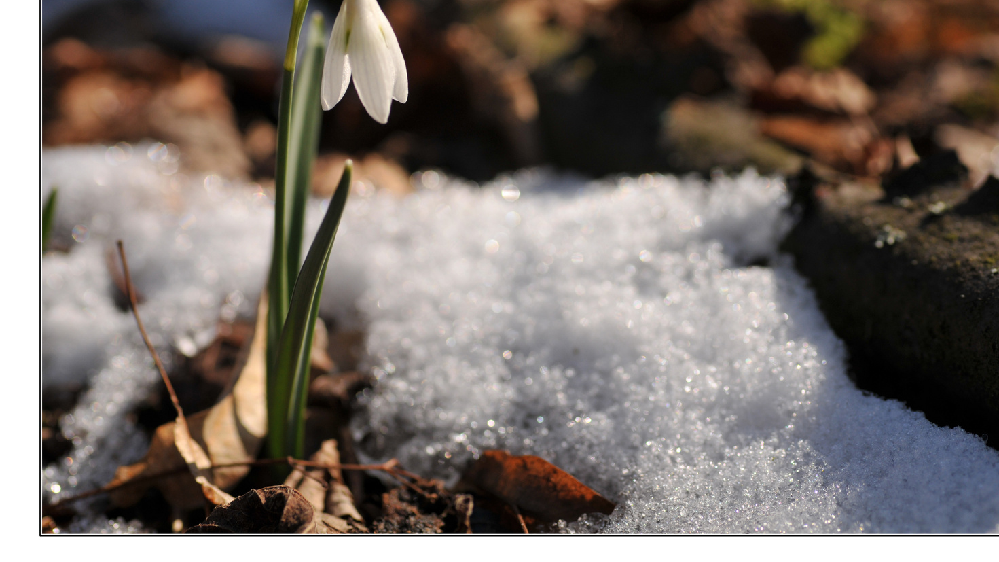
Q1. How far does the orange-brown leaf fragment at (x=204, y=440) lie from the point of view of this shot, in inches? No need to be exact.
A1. Its depth is about 7 inches.

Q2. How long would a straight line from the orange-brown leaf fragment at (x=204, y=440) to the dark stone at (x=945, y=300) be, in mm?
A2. It comes to 154 millimetres.

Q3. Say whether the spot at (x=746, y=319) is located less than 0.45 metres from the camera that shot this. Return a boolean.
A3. True

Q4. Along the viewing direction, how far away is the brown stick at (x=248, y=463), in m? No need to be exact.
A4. That's 0.16 metres.

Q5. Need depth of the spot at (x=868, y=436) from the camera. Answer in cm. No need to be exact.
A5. It's 16 centimetres away.

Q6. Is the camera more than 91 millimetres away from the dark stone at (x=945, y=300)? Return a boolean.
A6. True

